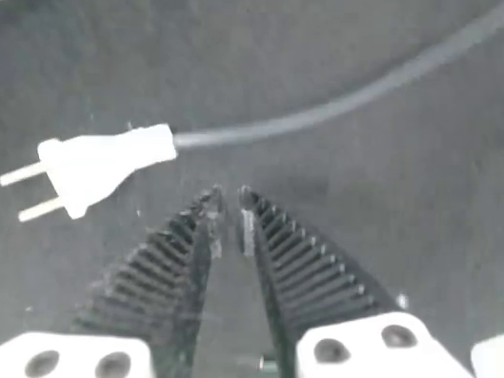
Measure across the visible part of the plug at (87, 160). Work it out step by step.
Actual span ≈ 2.3 cm
Endpoints: (73, 137), (110, 195)
Apparent span = √((110 - 73)² + (195 - 137)²) = 69 px
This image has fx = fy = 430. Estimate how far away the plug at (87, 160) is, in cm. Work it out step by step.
Distance from the camera = focal length × actual span / apparent span = 430 × 2.3 / 69 = 14.3 cm
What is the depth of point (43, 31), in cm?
12.5
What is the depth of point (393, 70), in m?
0.138
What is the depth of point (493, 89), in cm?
14.3
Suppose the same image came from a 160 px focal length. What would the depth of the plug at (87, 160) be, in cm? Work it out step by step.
Distance from the camera = focal length × actual span / apparent span = 160 × 2.3 / 69 = 5.3 cm
